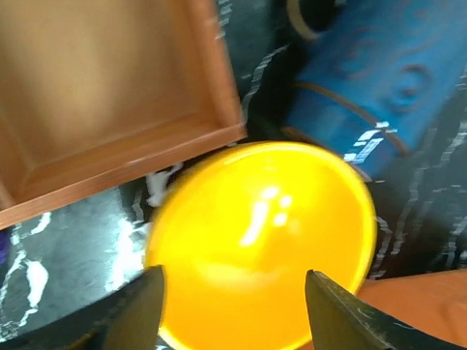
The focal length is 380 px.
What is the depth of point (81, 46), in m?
0.156
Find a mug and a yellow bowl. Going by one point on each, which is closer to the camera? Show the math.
Mug: pixel (387, 65), depth ~ 14.8 cm
Yellow bowl: pixel (264, 213), depth ~ 19.1 cm
Comparison: 14.8 < 19.1
Answer: mug
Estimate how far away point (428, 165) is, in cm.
25.8
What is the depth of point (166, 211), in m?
0.141
